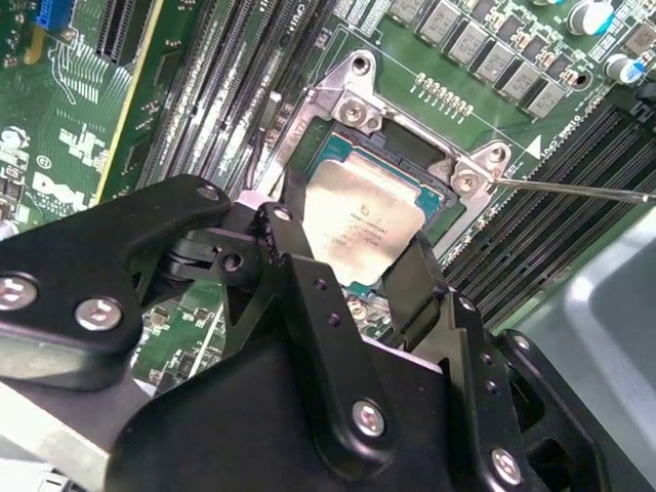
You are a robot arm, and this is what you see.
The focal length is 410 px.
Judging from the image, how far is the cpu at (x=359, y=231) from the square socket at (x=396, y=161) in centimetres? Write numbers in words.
three centimetres
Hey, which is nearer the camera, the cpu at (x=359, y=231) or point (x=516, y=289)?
the cpu at (x=359, y=231)
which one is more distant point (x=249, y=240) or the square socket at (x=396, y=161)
the square socket at (x=396, y=161)
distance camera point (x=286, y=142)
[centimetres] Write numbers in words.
fourteen centimetres
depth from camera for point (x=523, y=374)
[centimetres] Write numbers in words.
ten centimetres
